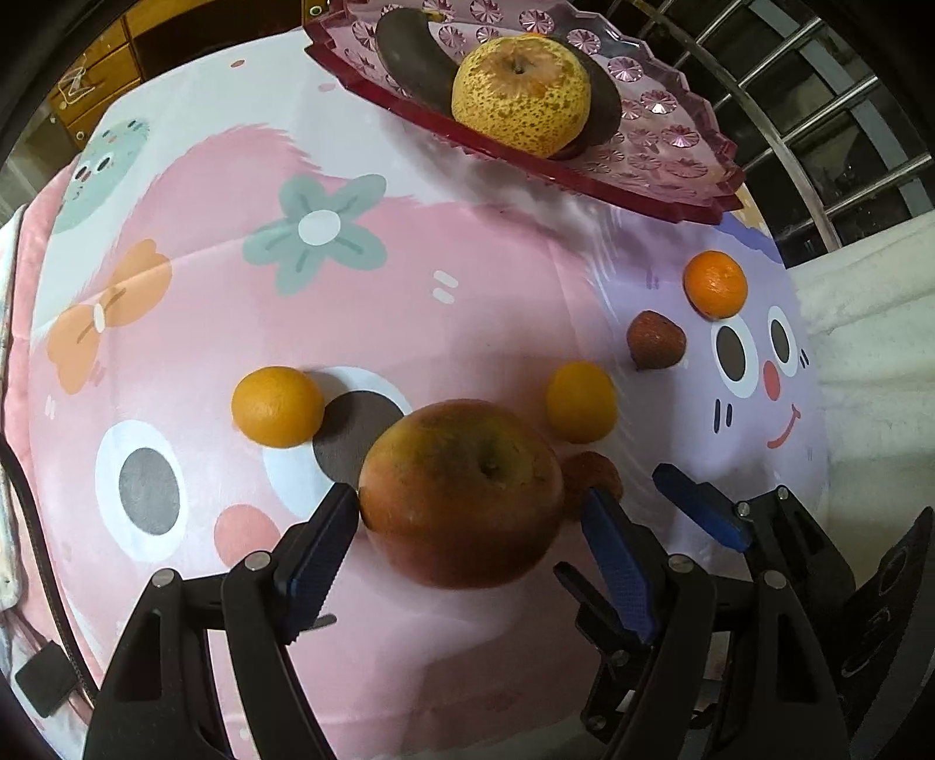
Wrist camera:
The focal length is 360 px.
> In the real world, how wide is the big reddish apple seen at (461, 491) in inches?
2.4
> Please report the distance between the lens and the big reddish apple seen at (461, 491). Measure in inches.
3.7
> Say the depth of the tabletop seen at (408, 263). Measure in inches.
6.1
